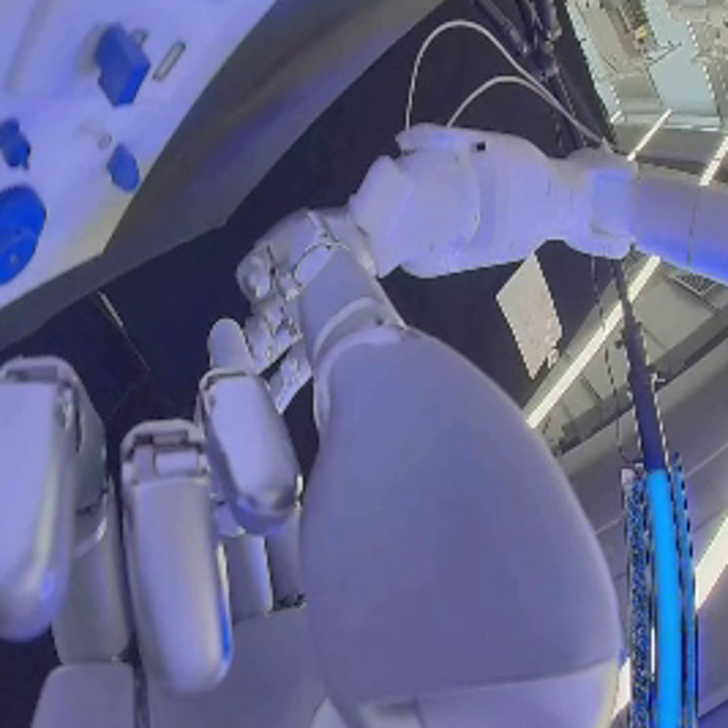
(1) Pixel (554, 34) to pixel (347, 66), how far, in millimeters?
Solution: 383 mm
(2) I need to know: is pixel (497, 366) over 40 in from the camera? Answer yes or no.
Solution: yes
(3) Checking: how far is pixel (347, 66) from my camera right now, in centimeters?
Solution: 48.6 cm
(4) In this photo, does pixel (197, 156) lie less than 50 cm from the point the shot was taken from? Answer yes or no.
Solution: yes
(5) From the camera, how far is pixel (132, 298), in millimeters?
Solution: 824 mm
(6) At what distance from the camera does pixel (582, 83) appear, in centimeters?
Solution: 113.9 cm
